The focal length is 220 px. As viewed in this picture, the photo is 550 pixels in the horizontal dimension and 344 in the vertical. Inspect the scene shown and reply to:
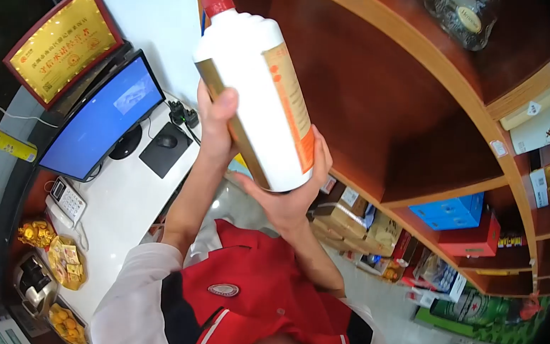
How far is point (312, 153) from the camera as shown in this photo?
0.25 metres

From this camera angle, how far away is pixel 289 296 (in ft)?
0.99

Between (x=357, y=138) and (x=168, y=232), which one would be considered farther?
(x=357, y=138)

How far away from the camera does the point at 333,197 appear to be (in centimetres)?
101.7

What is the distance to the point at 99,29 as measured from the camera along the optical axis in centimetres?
42.4

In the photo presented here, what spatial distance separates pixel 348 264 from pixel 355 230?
0.81 m

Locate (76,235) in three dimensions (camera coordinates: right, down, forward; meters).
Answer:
(-0.813, 0.286, 0.600)

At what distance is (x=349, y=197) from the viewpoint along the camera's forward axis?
3.202 ft

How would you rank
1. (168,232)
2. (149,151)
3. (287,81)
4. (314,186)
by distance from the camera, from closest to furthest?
(287,81)
(314,186)
(168,232)
(149,151)

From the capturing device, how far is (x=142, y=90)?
1.982ft

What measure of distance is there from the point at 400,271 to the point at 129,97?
201.5cm

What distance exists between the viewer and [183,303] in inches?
8.21

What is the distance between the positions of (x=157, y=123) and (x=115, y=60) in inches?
12.84

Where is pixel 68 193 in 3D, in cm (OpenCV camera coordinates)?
(-85.7, 10.8, 60.4)

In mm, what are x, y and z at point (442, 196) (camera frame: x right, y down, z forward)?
(539, 85, 540)

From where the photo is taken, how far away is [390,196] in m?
0.65

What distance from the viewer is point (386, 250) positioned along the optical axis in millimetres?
990

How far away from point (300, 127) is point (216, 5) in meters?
0.15

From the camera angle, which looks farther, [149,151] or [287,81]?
[149,151]

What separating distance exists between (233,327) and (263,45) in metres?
0.27

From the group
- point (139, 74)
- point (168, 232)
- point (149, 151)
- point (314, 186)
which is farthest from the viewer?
point (149, 151)

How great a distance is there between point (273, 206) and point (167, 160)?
2.091 ft
